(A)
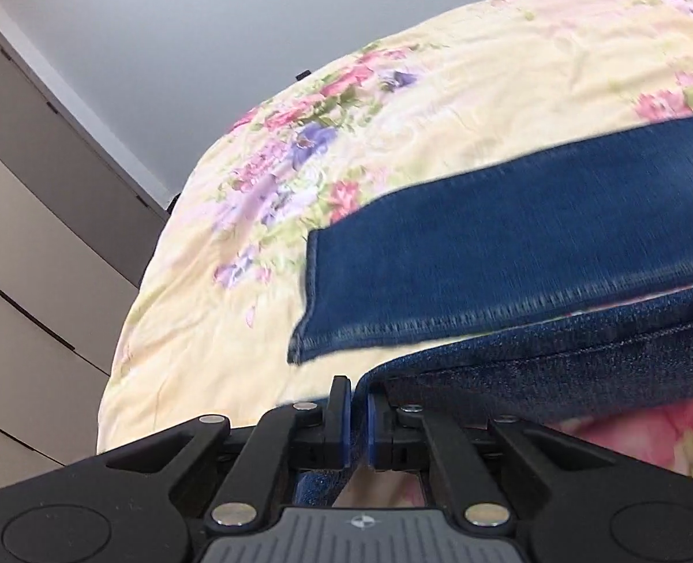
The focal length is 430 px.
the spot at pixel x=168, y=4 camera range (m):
1.734
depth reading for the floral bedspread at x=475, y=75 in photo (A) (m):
0.531
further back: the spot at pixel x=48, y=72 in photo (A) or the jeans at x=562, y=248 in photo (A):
spot at pixel x=48, y=72 in photo (A)
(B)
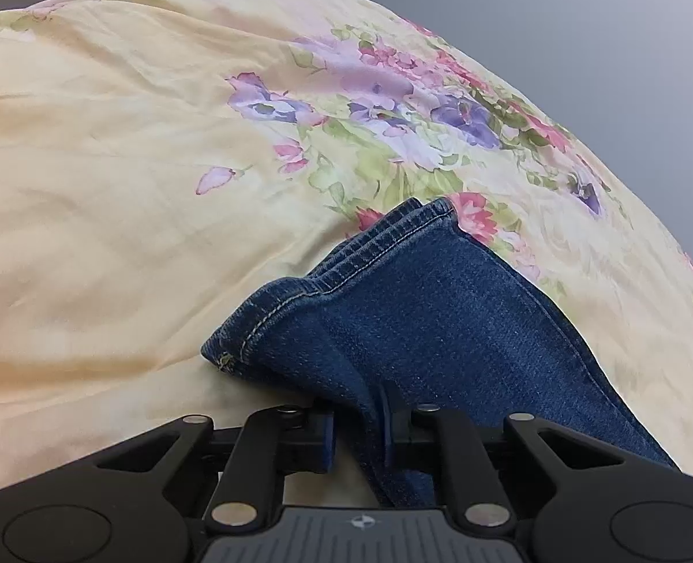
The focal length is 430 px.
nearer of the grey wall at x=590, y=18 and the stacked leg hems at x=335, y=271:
stacked leg hems
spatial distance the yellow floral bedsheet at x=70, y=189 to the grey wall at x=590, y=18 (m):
1.904
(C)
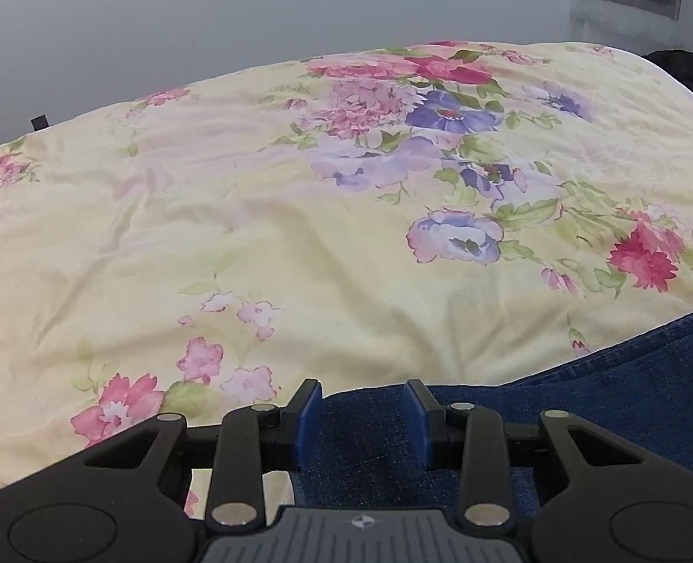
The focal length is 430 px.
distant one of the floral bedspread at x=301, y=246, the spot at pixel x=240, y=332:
floral bedspread at x=301, y=246
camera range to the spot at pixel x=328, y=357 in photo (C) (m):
0.260
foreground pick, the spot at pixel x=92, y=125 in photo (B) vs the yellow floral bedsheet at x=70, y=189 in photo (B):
yellow floral bedsheet at x=70, y=189 in photo (B)
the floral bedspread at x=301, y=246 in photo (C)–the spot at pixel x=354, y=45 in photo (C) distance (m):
1.558
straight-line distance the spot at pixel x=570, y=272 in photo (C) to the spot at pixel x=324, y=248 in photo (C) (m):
0.185
